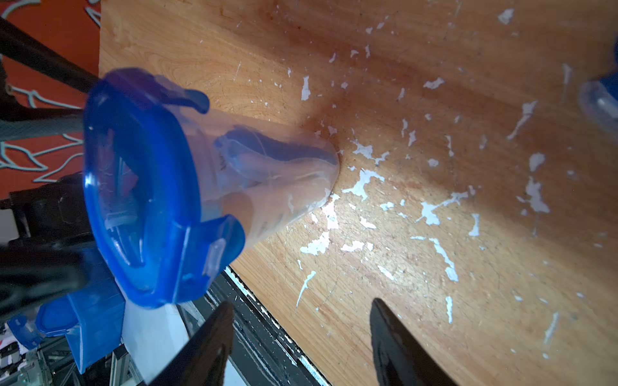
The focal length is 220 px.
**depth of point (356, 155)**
In this image, the depth of point (356, 155) is roughly 181 millimeters.

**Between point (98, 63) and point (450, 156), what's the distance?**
The segment joining point (98, 63) and point (450, 156) has a length of 657 millimeters.

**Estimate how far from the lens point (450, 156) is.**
The range from the camera to point (450, 156) is 147 millimeters.

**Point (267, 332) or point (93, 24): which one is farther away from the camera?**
As for point (267, 332) and point (93, 24), the farther away is point (93, 24).

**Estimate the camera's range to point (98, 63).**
By my estimate, point (98, 63) is 457 millimeters from the camera.

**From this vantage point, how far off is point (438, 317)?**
In this image, the depth of point (438, 317) is roughly 164 millimeters.

